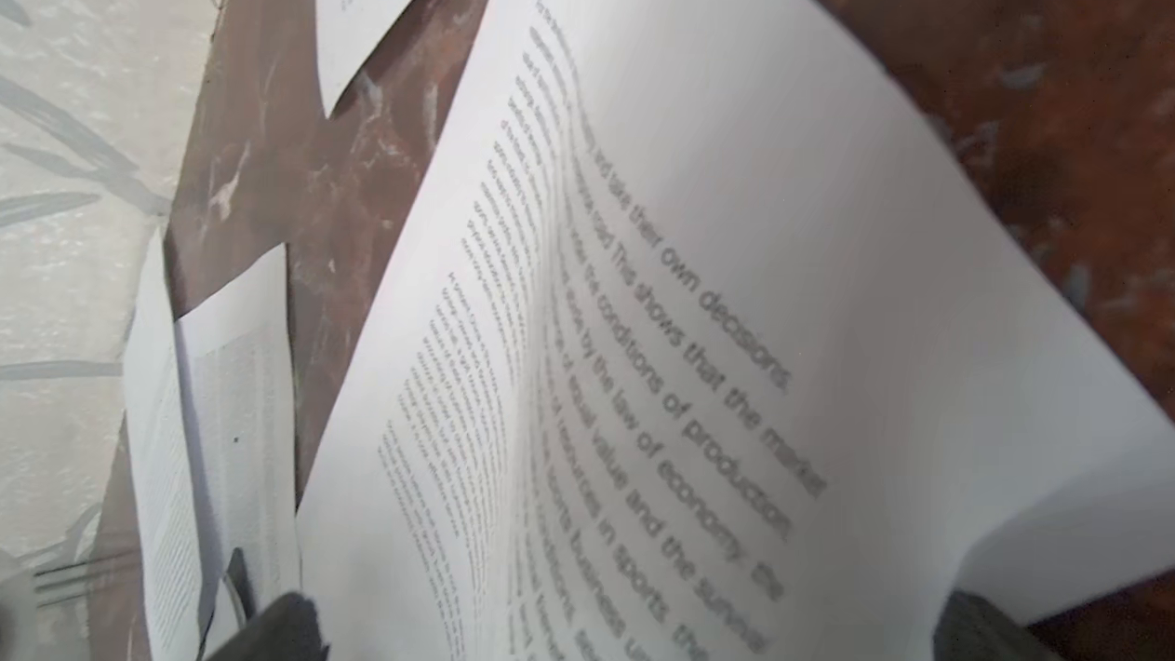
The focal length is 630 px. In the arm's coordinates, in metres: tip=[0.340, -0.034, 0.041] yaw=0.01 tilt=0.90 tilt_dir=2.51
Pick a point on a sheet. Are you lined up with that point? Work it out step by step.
Sheet: pixel (816, 420)
Where the gripper would land if it went straight down: (757, 545)
Error right in the image: about 0.014 m
Error up in the image: about 0.025 m
Image right, in the arm's axes = (cos(yaw), sin(yaw)) = (cos(0.01), sin(0.01)) = (1.000, 0.010)
Image up, in the arm's axes = (-sin(yaw), cos(yaw)) = (-0.010, 1.000)
Move = error right * image right + error up * image up = 0.014 * (1.000, 0.010) + 0.025 * (-0.010, 1.000) = (0.014, 0.025) m
Target = tip + move = (0.340, -0.034) + (0.014, 0.025) = (0.354, -0.009) m
Distance to move = sqrt(0.014^2 + 0.025^2) = 0.029 m
Lined up (within 0.02 m)? 0.029 >= 0.02, so no
